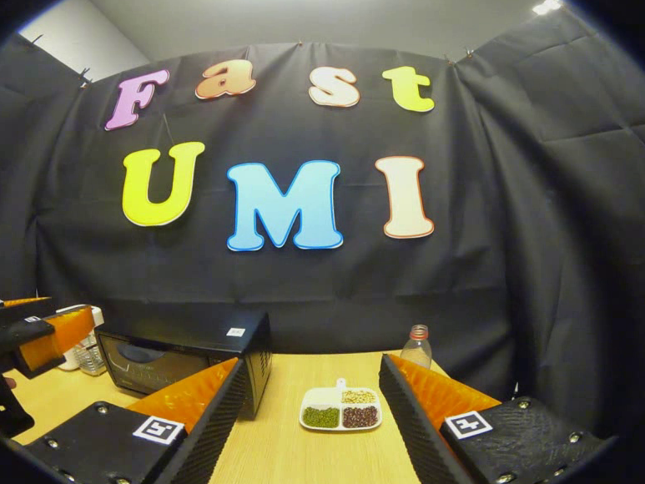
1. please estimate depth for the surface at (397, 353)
0.678 meters.
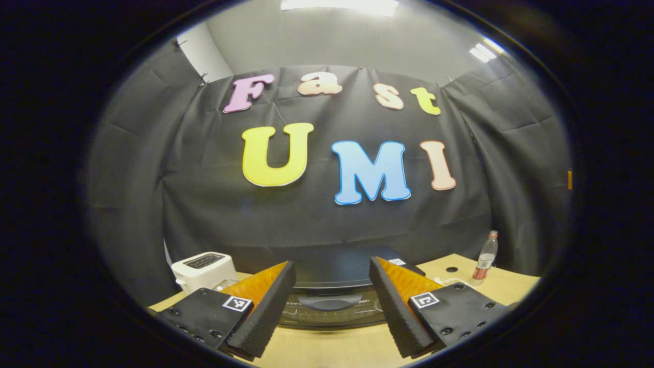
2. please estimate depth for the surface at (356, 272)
0.316 meters.
